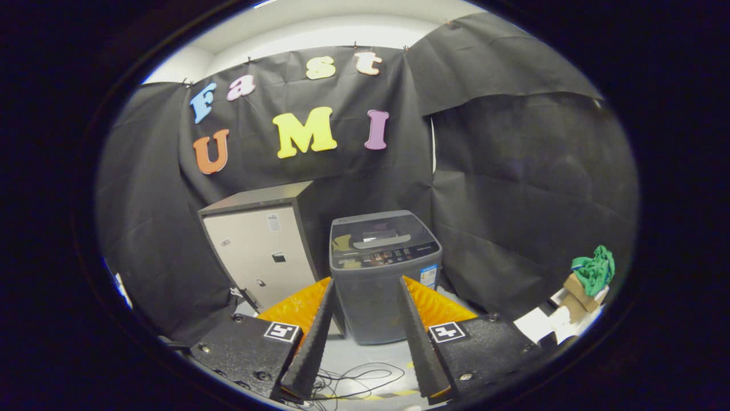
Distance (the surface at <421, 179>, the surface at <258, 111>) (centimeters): 91.0
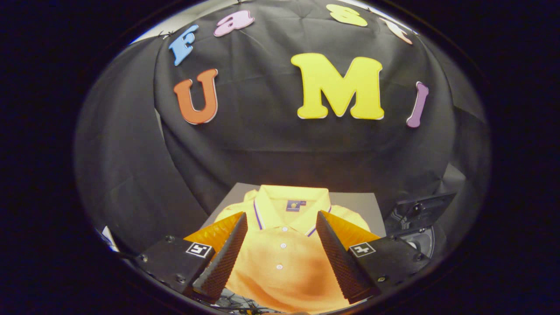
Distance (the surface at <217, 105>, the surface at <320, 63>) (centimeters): 49.6
